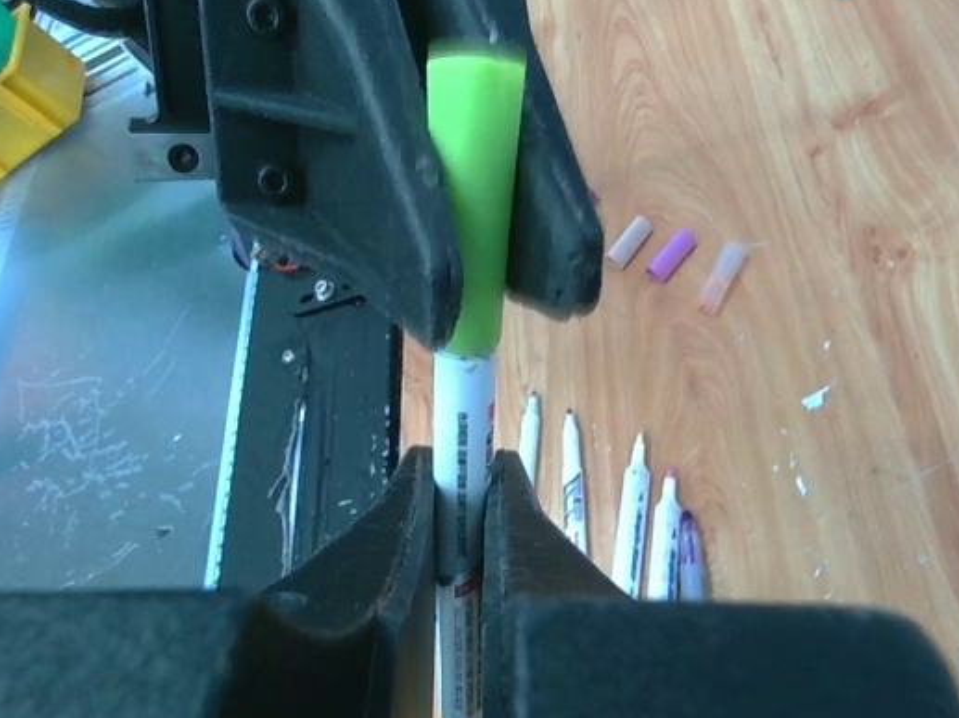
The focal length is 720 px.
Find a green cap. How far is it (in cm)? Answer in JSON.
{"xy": [473, 84], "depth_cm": 8.9}
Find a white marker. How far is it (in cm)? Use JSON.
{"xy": [635, 496], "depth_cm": 34.4}
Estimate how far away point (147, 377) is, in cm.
54.8
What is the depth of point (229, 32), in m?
0.126
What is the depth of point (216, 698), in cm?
3.1
